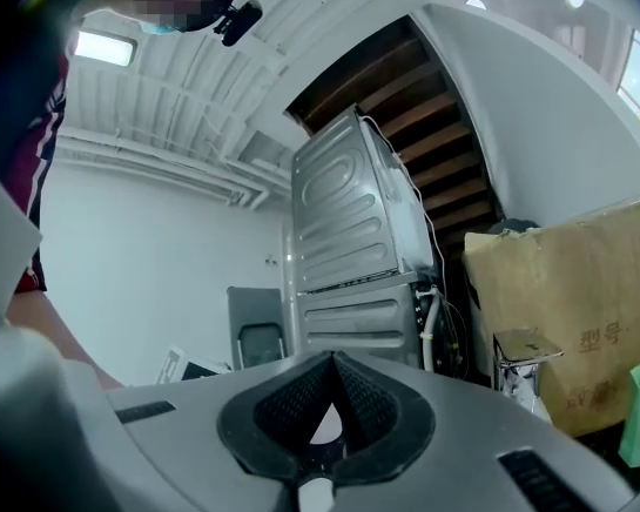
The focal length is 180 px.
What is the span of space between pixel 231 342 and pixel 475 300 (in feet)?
6.519

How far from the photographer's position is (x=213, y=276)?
5.827 feet

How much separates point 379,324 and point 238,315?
5.258ft

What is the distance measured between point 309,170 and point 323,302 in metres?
0.634

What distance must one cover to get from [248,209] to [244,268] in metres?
0.818

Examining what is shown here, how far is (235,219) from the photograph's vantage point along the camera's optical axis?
216.0cm

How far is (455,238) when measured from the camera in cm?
168.2

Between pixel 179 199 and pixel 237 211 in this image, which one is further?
pixel 237 211

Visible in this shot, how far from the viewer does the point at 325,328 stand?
640mm

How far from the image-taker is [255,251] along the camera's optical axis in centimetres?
221.9

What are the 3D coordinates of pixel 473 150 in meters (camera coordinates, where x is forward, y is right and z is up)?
(1.083, 1.307, 0.940)

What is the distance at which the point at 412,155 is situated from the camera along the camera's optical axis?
128.7 cm

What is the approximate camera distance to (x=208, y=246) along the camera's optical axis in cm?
184.4

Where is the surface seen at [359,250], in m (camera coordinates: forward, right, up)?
(0.581, 0.133, 0.018)

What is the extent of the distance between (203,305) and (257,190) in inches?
56.21

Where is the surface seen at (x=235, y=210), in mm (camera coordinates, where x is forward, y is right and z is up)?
(2190, -1098, 583)

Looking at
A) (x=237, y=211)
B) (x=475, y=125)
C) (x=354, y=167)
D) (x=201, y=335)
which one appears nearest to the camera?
(x=354, y=167)

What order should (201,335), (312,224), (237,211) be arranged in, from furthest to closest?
(237,211)
(201,335)
(312,224)

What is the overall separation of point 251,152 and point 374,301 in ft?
6.798

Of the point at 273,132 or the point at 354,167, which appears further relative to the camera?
the point at 273,132

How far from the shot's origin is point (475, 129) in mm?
929

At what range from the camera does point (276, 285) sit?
2280mm

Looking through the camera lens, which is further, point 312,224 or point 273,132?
point 273,132
